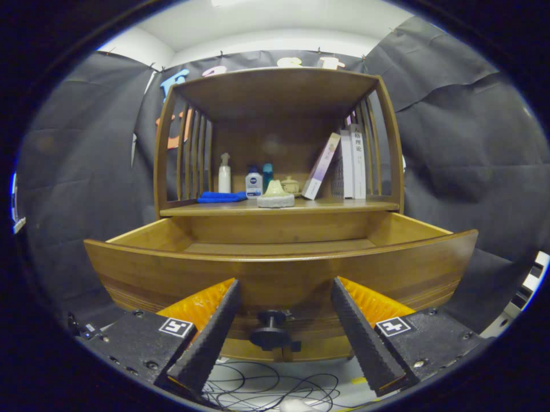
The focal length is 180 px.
<question>Give an estimate of the distance between the table at pixel column 352, row 205 and the cabinet at pixel column 277, row 132. Measure in centimeters.</question>
<answer>About 47.7 cm.</answer>
<question>Is the cabinet at pixel column 277, row 132 nearer the camera than the blue cloth at pixel column 221, row 197, or is it the reverse?</question>
<answer>It looks like the blue cloth is nearer.</answer>
<question>camera to the white spray bottle at pixel column 225, row 174 longer than camera to the table at pixel column 352, row 205?</question>
<answer>Yes.</answer>
<question>Is the small white bottle at pixel column 254, row 183 at less than 51 cm from the camera?</question>
<answer>No.</answer>
<question>Would you say the surface at column 376, row 231 or the drawer at pixel column 283, row 269 is farther from the camera?</question>
<answer>That would be the surface at column 376, row 231.</answer>
<question>Please tell me whether the surface at column 400, row 310 or the surface at column 147, row 203 is farther from the camera.</question>
<answer>The surface at column 147, row 203.</answer>
<question>how much farther is the surface at column 336, row 75 compared to the surface at column 352, row 277
Measure in centimeters.</question>
<answer>Something like 19.1 cm.</answer>
<question>Estimate the distance from the camera to the surface at column 372, row 92. Measure in centimeters.</question>
<answer>Maybe 38.0 cm.</answer>
